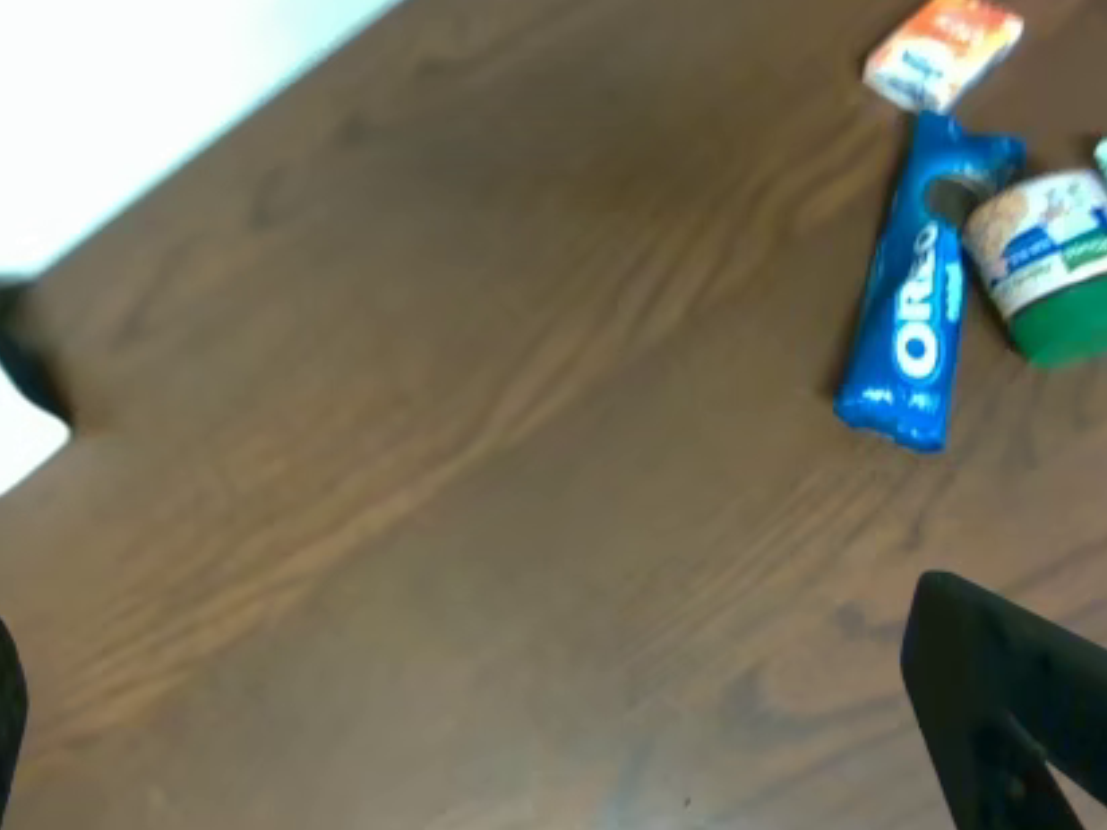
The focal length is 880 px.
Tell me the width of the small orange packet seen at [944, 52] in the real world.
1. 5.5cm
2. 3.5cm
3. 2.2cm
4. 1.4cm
1

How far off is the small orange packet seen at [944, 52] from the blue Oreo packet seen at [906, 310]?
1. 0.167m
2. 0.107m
1

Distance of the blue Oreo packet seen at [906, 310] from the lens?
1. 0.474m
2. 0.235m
1

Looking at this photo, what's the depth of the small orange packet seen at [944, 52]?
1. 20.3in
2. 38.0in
1

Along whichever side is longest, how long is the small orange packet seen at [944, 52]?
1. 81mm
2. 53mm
1

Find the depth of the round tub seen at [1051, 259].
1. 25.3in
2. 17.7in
2

